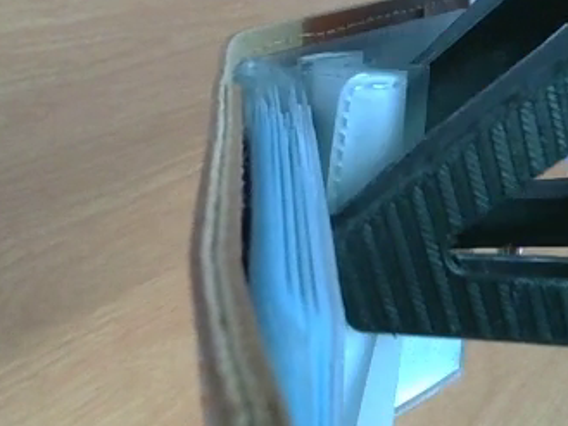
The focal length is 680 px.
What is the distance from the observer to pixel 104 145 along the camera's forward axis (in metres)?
0.460

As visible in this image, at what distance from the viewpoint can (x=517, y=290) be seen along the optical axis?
0.083m

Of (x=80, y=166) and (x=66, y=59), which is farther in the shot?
(x=66, y=59)

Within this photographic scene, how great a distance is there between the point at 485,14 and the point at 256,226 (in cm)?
6.1

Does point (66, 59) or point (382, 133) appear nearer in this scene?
point (382, 133)

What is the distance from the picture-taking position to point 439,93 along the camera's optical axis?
11.6 centimetres

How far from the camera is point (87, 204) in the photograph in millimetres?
424

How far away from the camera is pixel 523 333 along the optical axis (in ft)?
0.278

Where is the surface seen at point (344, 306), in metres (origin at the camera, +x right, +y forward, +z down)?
(0.008, 0.087, 0.012)

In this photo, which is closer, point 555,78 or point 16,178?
point 555,78

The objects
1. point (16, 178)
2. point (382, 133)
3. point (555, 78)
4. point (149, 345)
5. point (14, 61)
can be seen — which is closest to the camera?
point (555, 78)

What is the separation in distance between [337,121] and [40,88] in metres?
0.416

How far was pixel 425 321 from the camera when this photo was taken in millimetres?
86

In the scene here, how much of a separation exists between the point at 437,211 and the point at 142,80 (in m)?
0.466

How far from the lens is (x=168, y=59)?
54.5 centimetres

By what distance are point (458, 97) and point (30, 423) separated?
0.947 ft

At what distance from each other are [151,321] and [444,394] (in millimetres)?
201

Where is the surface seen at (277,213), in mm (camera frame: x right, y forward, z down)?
(-1, 83, 0)

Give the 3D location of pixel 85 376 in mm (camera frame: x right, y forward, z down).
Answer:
(-105, 353, 87)

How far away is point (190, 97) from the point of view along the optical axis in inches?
20.79

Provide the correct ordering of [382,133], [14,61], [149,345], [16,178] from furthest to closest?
[14,61]
[16,178]
[149,345]
[382,133]

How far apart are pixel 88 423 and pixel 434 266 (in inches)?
11.74

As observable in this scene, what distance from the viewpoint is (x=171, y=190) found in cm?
46.0
